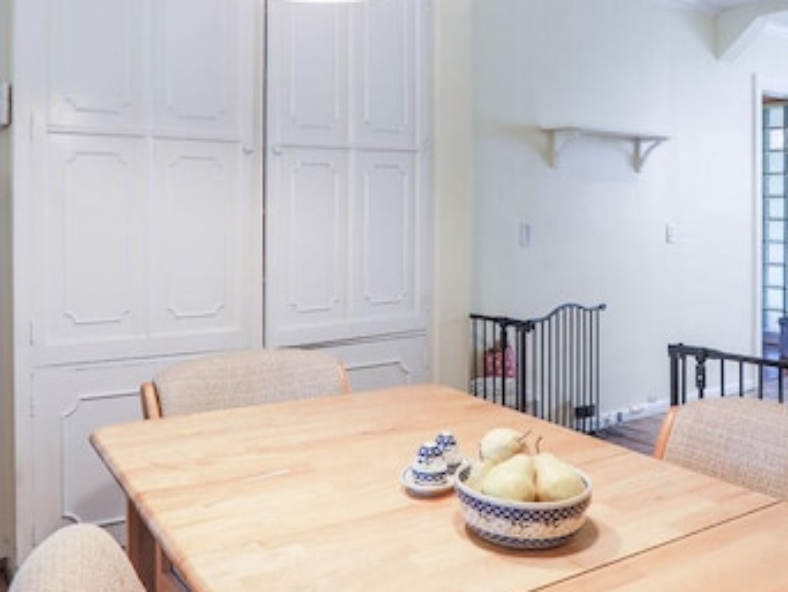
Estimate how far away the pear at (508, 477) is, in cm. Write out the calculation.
Opposite edges: (480, 485), (535, 485)
Actual size ~ 7.5 cm
Apparent size = 535 - 480 = 55 px
Focal length ~ 710 px
Depth = focal length * actual size / apparent size = 710 * 7.5 / 55 = 96.8 cm
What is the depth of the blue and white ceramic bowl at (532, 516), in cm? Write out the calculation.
Opposite edges: (453, 490), (591, 502)
Actual size ~ 18.1 cm
Apparent size = sqrt((591 - 453)**2 + (502 - 490)**2) = 139 px
Depth = focal length * actual size / apparent size = 710 * 18.1 / 139 = 92.5 cm
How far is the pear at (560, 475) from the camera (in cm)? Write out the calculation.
Opposite edges: (534, 481), (587, 481)
Actual size ~ 7.1 cm
Apparent size = 587 - 534 = 53 px
Depth = focal length * actual size / apparent size = 710 * 7.1 / 53 = 95.1 cm
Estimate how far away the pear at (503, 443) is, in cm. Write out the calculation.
Opposite edges: (478, 445), (528, 445)
Actual size ~ 7.5 cm
Apparent size = 528 - 478 = 50 px
Depth = focal length * actual size / apparent size = 710 * 7.5 / 50 = 106.5 cm
